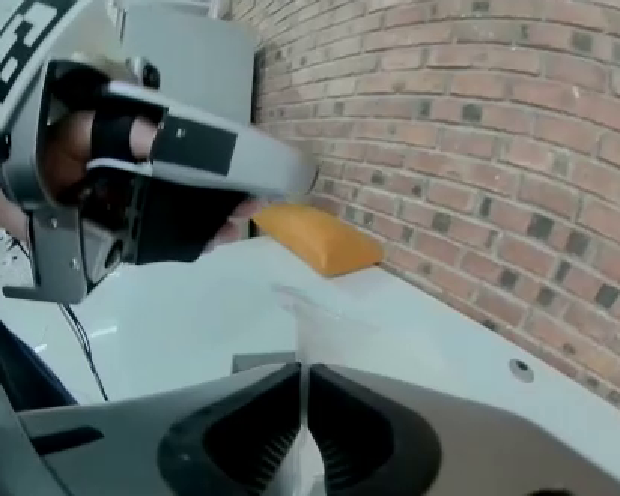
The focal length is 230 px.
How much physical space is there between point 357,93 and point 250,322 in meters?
0.622

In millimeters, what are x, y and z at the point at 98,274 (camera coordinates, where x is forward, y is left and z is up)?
(90, 109, -13)

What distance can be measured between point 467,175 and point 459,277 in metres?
0.221

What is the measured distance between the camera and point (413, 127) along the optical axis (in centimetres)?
46.2

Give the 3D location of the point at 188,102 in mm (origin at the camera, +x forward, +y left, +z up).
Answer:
(677, 430, 525)

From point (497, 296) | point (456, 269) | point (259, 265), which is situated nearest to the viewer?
point (497, 296)

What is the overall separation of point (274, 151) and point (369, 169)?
54.4 cm

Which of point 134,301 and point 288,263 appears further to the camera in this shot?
point 288,263

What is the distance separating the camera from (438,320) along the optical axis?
1.415ft

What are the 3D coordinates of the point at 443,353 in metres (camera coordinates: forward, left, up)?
(0.350, -0.239, -0.188)

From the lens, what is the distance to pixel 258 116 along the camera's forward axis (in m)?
0.934

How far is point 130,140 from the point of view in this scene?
0.237 feet

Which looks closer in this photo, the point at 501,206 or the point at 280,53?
the point at 501,206

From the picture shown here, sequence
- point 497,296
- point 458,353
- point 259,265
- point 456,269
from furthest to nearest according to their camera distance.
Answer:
1. point 259,265
2. point 456,269
3. point 497,296
4. point 458,353

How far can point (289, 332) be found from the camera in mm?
374

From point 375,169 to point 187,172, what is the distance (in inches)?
22.15

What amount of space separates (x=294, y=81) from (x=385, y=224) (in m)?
0.607

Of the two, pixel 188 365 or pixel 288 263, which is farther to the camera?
pixel 288 263

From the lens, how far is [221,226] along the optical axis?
133 millimetres

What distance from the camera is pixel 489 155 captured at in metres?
0.358

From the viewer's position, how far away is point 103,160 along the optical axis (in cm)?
6.9

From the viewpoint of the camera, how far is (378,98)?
50.5 cm

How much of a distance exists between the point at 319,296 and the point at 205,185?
41.1 cm
